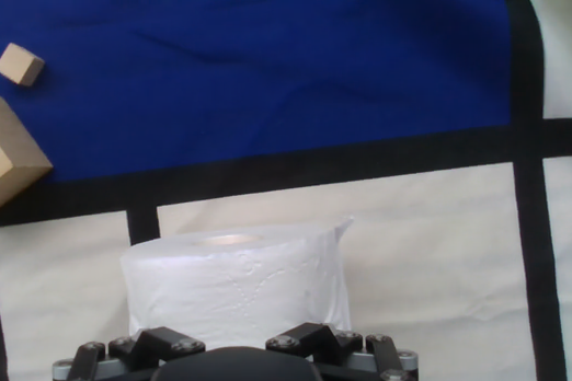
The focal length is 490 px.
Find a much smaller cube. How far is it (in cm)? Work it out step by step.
Position in the image: (20, 64)
Edges: (10, 80), (28, 51)
Size in pixels = sqrt((28 - 10)^2 + (80 - 51)^2) = 34 px
True size ≈ 2.2 cm
Distance from the camera = focal length * true size / size in pixels = 490 * 2.2 / 34 = 31.7 cm
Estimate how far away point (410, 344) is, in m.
0.343
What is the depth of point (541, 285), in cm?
34.0
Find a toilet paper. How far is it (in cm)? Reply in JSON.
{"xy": [236, 286], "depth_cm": 21.7}
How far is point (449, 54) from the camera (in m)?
0.333
